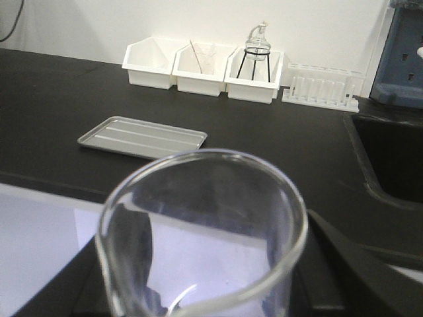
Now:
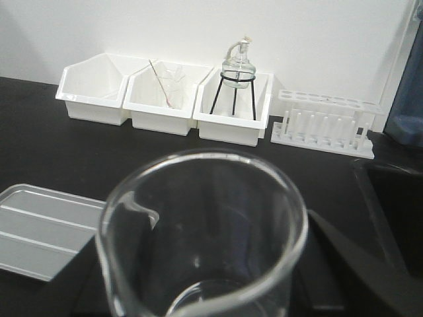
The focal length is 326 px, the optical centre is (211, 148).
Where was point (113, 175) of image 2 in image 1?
[172, 116]
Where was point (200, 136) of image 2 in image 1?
[229, 96]
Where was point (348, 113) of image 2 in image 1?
[340, 79]
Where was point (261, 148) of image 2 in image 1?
[274, 106]
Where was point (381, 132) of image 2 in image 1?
[367, 97]
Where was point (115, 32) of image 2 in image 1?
[161, 20]
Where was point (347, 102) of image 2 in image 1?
[339, 71]
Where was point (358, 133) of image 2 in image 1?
[348, 94]
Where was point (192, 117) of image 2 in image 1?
[224, 81]
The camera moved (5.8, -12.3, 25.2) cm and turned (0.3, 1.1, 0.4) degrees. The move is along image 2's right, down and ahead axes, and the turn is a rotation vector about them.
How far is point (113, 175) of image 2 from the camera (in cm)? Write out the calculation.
In image 1: (172, 116)
Lens distortion: small
Corrected for the turn = (172, 116) rotated by (-0.3, -1.1, -0.4) degrees = (165, 118)
Shift in y = 118 − 175 = -57 px
Pixels from centre = 118 − 148 = -30 px
Depth = (focal length × move down − pixels from centre × move ahead) ÷ shift = (326 × (-12.3) − (-30) × 25.2) ÷ (-57) = (-4009.8 − (-756)) ÷ (-57) = -3253.8 ÷ (-57) = 57.1 cm
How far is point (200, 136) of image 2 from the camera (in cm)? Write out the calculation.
In image 1: (229, 96)
Lens distortion: small
Corrected for the turn = (229, 96) rotated by (-0.3, -1.1, -0.4) degrees = (222, 98)
Shift in y = 98 − 136 = -38 px
Pixels from centre = 98 − 148 = -50 px
Depth = (focal length × move down − pixels from centre × move ahead) ÷ shift = (326 × (-12.3) − (-50) × 25.2) ÷ (-38) = (-4009.8 − (-1260)) ÷ (-38) = -2749.8 ÷ (-38) = 72.4 cm
